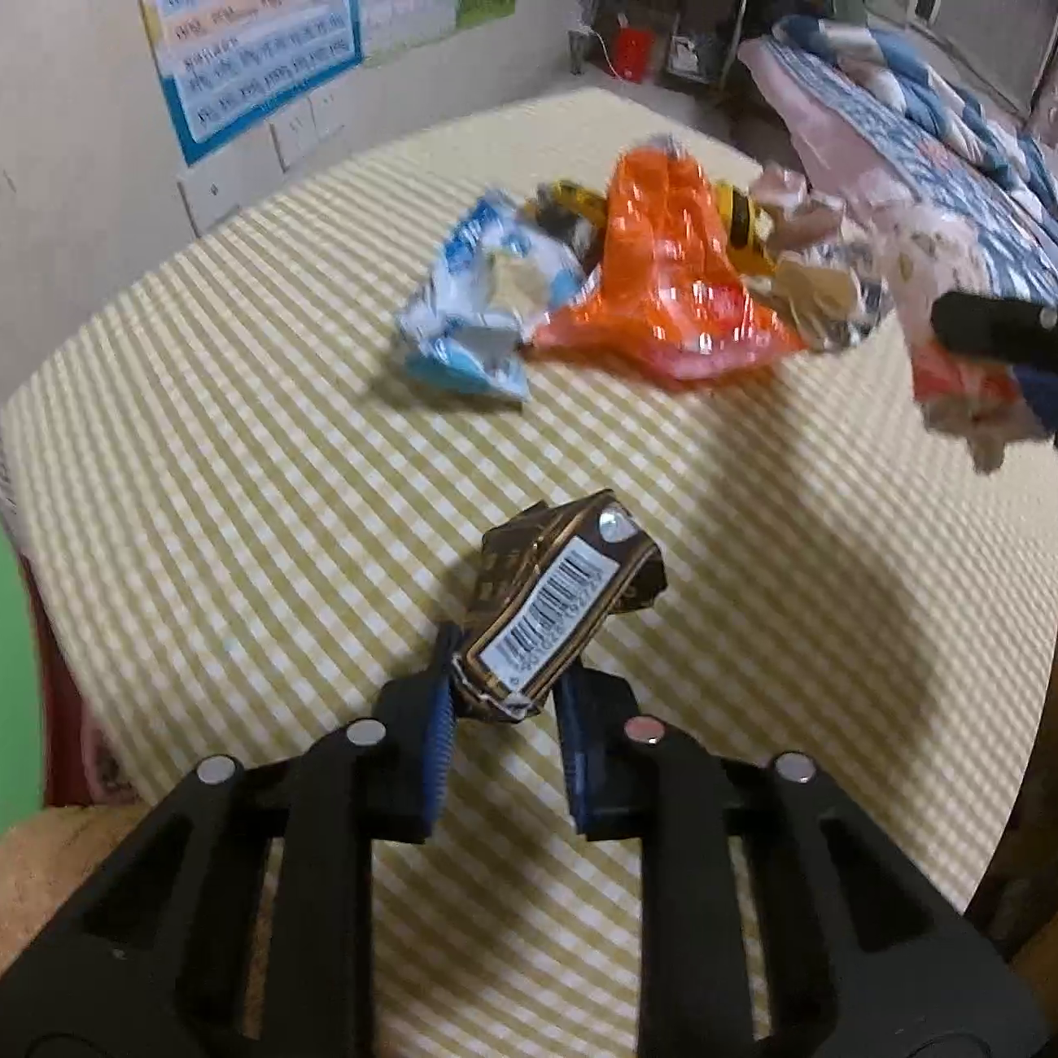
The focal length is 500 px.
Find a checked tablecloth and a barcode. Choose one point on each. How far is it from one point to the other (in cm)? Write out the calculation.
Checked tablecloth: pixel (226, 488), depth ≈ 16.0 cm
Barcode: pixel (560, 606), depth ≈ 10.5 cm
Offset across the image ≈ 11.5 cm
Depth offset = 16.0 - 10.5 = 5.5 cm
Distance = √(offset across the image² + depth offset²) = √(11.5² + 5.5²) = 12.7 cm
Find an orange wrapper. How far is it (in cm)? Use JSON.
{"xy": [666, 277], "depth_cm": 17.2}
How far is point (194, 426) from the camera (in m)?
0.170
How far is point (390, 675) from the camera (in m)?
0.138
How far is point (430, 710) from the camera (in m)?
0.086
